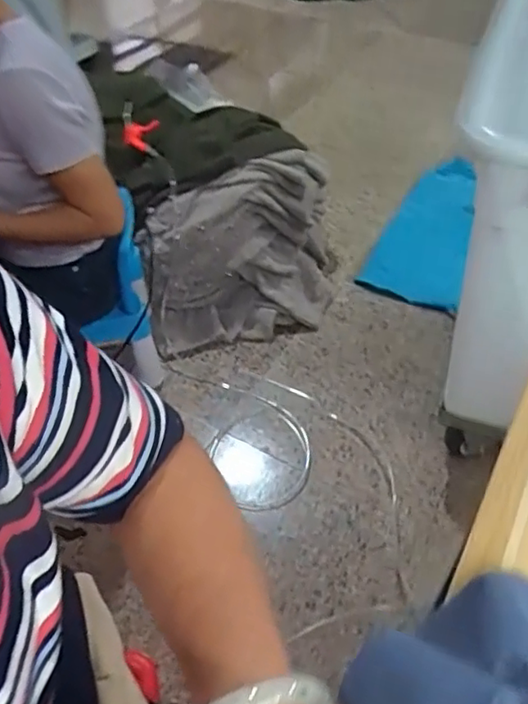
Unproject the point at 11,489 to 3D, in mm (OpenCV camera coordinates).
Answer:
(-109, 59, 269)

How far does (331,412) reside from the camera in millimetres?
1385

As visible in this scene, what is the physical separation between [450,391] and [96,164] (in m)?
0.885

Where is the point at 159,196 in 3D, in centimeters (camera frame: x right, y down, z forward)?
(-24.1, -35.6, 141.2)

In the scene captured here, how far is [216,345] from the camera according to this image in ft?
4.989

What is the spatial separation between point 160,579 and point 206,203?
1.184m

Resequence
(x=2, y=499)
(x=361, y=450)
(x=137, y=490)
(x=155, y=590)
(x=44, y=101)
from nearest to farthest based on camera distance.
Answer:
1. (x=2, y=499)
2. (x=155, y=590)
3. (x=137, y=490)
4. (x=44, y=101)
5. (x=361, y=450)

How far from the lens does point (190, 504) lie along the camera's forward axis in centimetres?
35.7

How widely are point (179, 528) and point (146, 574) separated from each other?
29 mm

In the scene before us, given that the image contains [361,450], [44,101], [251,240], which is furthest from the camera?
[251,240]

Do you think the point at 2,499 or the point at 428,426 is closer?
the point at 2,499

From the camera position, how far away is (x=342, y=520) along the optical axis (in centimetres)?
123.2

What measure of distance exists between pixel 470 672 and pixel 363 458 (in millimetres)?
981

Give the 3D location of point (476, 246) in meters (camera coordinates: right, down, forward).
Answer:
(0.340, -0.169, 0.993)

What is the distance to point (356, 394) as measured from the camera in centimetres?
139.9

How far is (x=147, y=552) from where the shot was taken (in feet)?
1.098

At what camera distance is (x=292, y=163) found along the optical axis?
57.64 inches

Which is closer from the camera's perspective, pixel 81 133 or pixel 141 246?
pixel 81 133

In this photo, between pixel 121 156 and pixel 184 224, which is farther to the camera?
pixel 121 156

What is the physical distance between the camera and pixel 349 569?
118.0 cm

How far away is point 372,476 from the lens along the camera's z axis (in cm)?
130.4

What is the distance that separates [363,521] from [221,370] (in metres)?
0.500

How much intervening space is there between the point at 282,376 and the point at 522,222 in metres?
0.727
